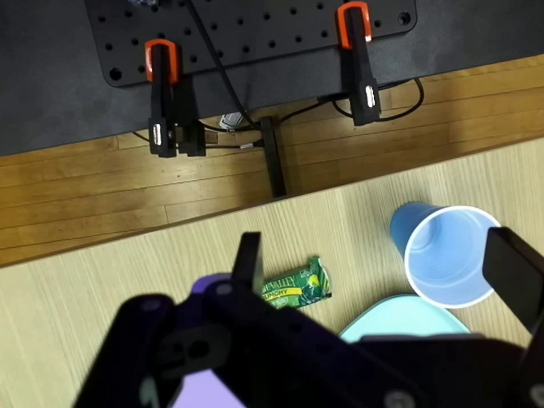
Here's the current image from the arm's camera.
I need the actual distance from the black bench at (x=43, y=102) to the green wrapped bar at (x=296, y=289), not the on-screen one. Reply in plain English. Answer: About 0.322m, straight-line.
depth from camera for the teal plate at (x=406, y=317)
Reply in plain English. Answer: I'd say 0.485m.
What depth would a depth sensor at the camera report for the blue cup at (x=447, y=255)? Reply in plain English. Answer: I'd say 0.428m.
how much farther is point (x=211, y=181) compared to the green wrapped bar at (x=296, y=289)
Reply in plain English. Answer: Point (x=211, y=181) is farther by 0.786m.
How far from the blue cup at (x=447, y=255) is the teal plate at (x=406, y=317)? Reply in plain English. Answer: They're about 0.102m apart.
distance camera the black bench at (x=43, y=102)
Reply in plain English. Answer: About 0.424m.
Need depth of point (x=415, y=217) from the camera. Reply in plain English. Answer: Looks like 0.380m.
